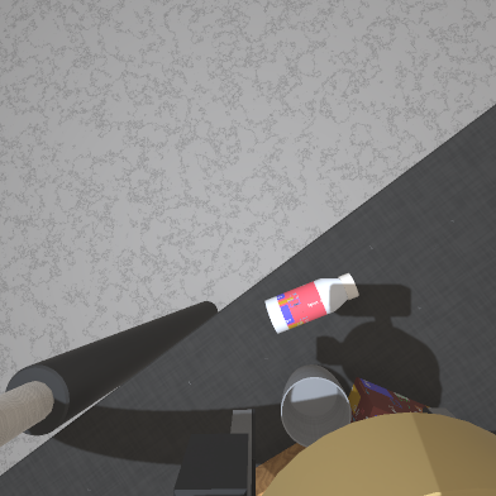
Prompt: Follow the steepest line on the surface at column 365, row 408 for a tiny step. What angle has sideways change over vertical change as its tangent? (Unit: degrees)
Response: 0

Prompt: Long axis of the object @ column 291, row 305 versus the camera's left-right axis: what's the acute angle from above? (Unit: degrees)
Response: 22

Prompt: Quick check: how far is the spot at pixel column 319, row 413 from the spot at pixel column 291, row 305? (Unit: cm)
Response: 14.6

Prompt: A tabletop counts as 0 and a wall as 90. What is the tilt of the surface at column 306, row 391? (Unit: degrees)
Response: 0

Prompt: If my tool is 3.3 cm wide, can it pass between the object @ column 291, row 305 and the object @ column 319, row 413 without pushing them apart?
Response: yes

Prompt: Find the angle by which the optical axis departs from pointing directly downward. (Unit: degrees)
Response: 9

